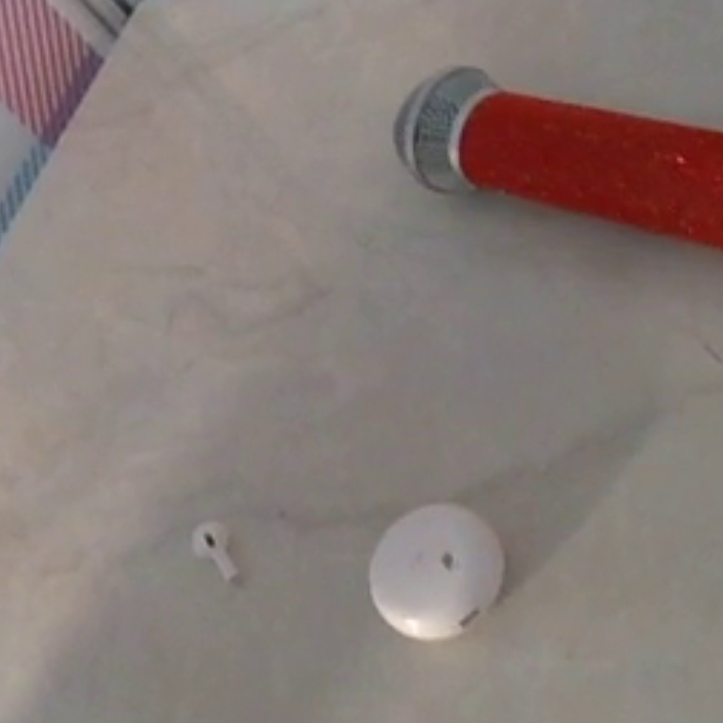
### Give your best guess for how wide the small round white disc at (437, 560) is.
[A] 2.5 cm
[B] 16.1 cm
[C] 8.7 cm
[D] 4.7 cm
[D]

